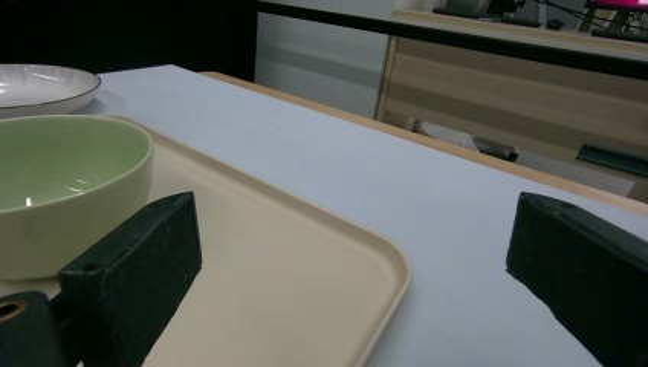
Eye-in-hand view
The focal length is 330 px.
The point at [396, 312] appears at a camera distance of 195 mm.
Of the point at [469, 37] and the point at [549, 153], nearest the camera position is the point at [469, 37].
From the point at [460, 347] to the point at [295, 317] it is 91 mm.
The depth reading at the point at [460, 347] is 178 mm.
